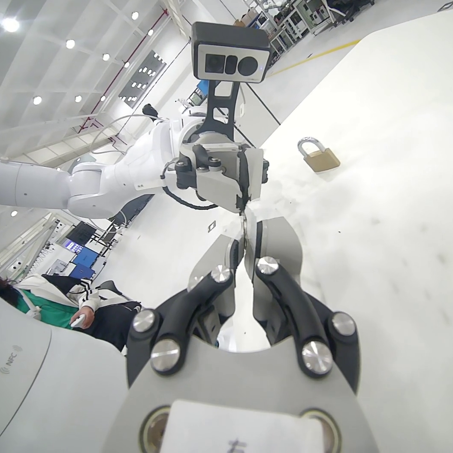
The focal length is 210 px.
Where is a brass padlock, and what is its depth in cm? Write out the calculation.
Position in the image: (323, 159)
Edges: (307, 163), (325, 148)
Size in pixels = sqrt((325 - 307)**2 + (163 - 148)**2) = 23 px
Real size ~ 3.6 cm
Depth = focal length * real size / size in pixels = 210 * 3.6 / 23 = 32.9 cm
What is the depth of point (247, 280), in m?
0.307
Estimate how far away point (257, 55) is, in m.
0.180
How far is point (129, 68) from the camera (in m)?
5.430
